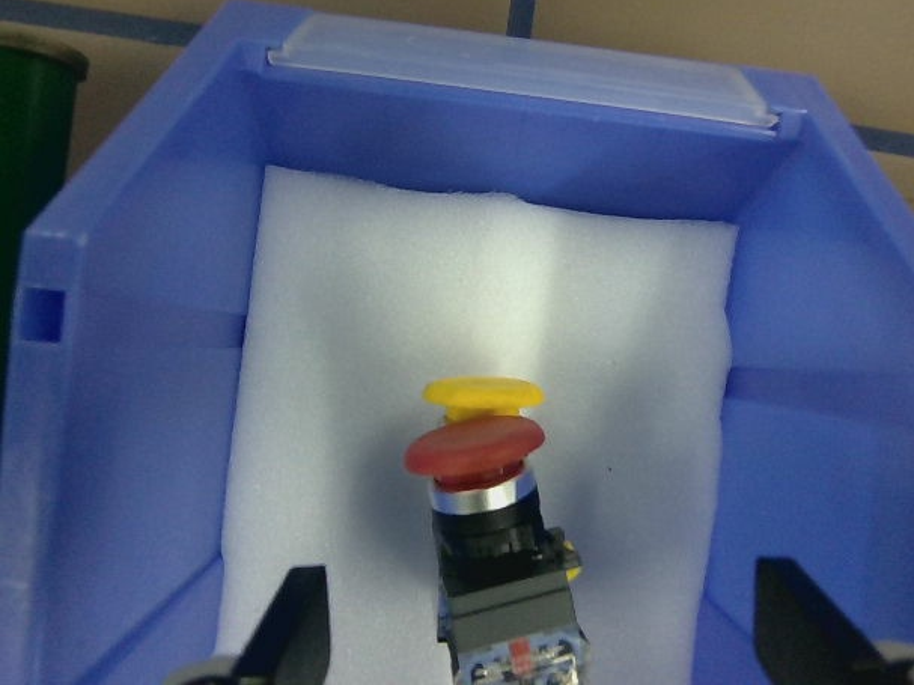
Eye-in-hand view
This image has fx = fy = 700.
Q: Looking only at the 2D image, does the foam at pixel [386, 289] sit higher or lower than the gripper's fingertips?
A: Higher.
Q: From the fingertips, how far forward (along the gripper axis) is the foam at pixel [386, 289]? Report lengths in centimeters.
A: 9.3 centimeters.
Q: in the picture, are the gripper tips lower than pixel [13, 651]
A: No.
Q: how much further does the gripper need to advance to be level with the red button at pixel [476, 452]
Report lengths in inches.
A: 1.3 inches.
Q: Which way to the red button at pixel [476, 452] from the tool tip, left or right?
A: Left.
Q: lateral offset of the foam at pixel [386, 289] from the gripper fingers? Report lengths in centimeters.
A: 4.7 centimeters to the left.
